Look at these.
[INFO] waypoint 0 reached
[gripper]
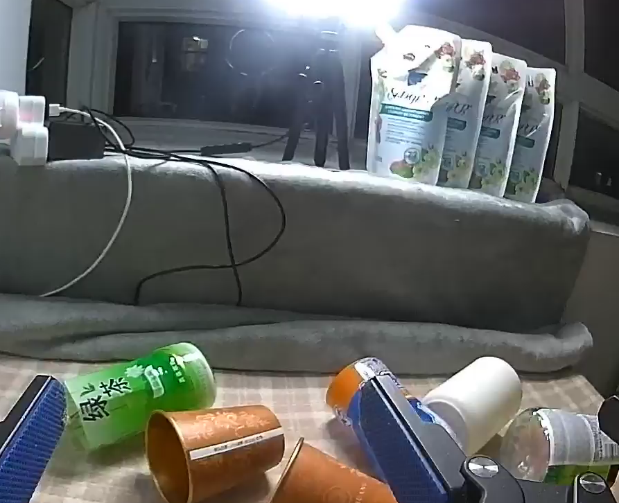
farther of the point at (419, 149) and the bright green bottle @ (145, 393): point at (419, 149)
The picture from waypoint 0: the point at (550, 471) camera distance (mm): 250
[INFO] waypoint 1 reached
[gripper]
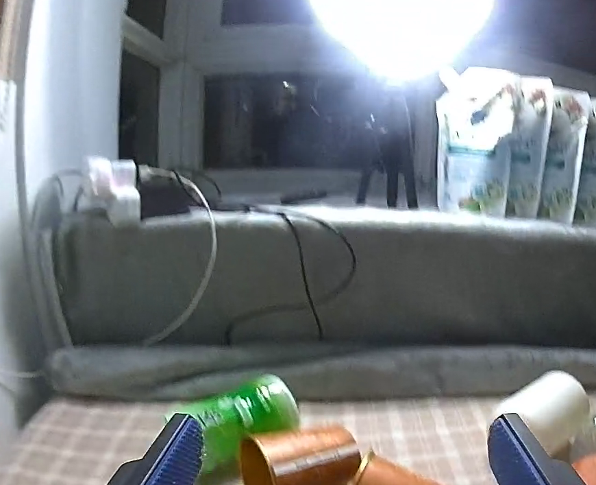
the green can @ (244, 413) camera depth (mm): 339
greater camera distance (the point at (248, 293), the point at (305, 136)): point at (305, 136)
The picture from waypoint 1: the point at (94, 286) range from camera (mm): 477
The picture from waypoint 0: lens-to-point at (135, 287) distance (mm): 422
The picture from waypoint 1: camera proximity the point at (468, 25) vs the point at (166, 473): point at (166, 473)
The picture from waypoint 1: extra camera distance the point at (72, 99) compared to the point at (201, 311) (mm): 89
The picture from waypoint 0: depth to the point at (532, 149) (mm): 600
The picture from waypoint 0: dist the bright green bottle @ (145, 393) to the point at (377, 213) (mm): 291
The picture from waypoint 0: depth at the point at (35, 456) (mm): 75
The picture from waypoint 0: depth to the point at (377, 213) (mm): 450
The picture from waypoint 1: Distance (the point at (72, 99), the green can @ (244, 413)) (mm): 540
